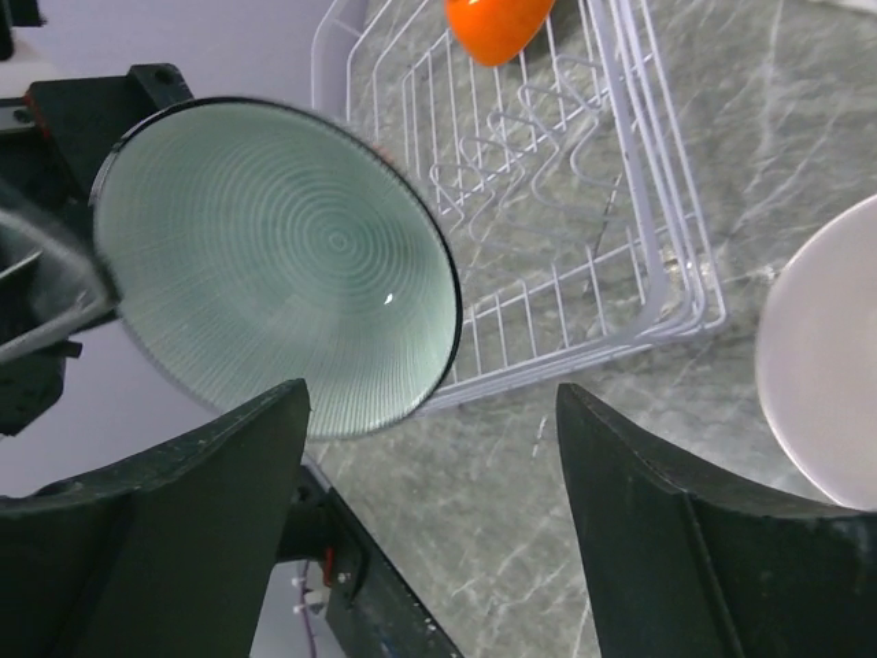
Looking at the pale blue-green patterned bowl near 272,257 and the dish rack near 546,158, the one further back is the dish rack.
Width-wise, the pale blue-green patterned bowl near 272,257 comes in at 11.3 cm.
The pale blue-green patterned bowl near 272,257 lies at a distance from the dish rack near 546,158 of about 29.6 cm.
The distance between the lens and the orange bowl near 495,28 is 41.1 cm.
